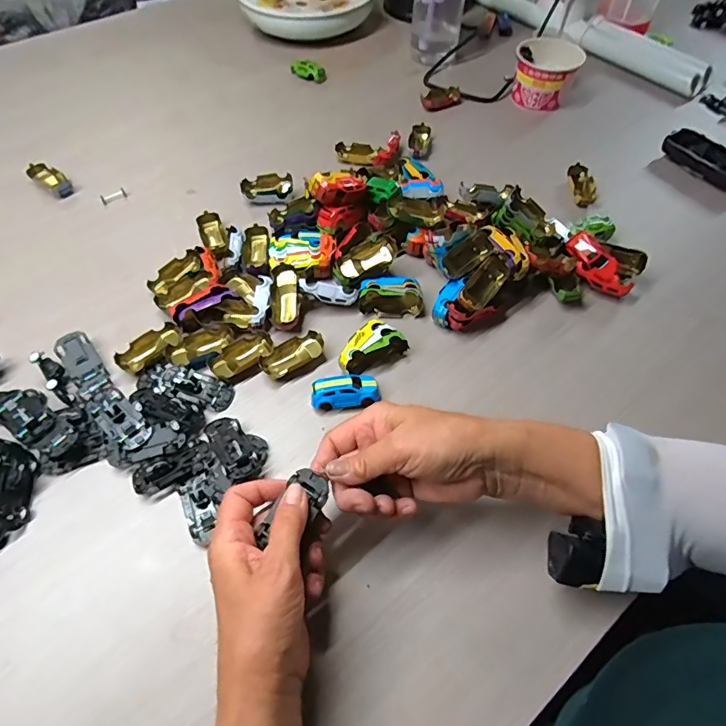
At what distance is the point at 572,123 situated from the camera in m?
0.66

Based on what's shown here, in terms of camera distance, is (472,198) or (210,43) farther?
(210,43)

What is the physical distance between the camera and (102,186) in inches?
23.69

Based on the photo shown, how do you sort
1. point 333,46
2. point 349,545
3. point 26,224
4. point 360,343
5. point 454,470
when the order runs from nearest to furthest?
point 454,470
point 349,545
point 360,343
point 26,224
point 333,46

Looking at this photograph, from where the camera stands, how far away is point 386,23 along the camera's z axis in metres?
0.86

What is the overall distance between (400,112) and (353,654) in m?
0.68

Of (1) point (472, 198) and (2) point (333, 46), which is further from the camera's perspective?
(2) point (333, 46)

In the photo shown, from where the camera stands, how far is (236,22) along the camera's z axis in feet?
2.85

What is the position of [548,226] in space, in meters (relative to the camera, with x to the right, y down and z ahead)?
(0.209, -0.154, 0.515)

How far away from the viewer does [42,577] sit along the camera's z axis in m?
0.35

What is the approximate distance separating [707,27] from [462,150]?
499 mm

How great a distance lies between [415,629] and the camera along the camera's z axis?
1.089 ft

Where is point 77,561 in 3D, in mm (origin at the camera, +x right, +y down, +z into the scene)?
(-223, 155, 357)

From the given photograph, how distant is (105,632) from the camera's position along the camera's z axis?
0.33m

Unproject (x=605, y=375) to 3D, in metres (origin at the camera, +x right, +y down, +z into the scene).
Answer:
(0.248, 0.013, 0.467)

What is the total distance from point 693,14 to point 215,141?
81.1 centimetres

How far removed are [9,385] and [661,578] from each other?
55.9cm

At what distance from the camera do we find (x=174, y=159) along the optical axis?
63.1 centimetres

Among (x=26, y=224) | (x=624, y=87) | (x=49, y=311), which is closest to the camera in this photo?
(x=49, y=311)

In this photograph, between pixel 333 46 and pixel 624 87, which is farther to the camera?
pixel 333 46

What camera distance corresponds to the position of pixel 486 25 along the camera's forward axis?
828 mm

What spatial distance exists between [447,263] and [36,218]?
19.79 inches
